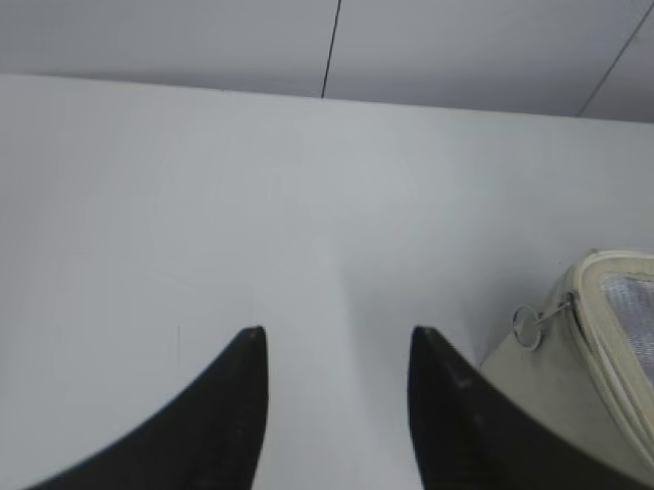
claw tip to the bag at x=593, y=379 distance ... 0.212 m
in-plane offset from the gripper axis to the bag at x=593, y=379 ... right 0.139 m / down 0.098 m
